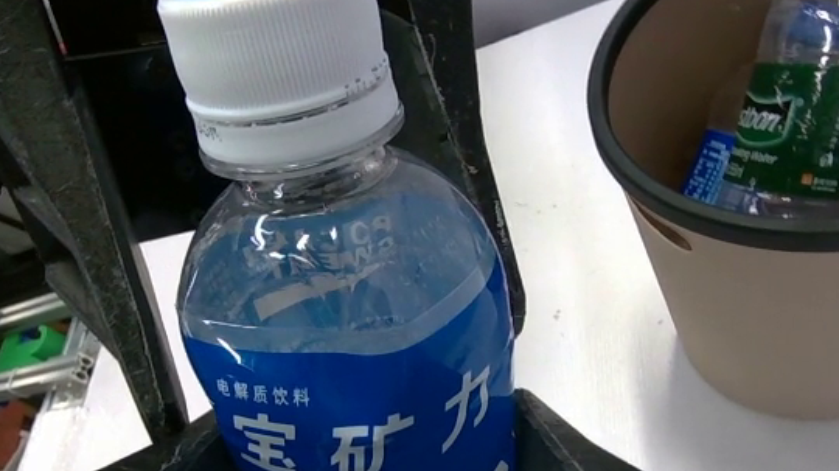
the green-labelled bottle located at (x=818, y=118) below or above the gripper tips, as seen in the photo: Above.
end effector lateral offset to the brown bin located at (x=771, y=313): Right: 170 mm.
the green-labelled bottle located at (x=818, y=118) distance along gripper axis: 152 mm.
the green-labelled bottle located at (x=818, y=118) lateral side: Right.
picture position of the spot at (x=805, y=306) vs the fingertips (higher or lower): Higher.
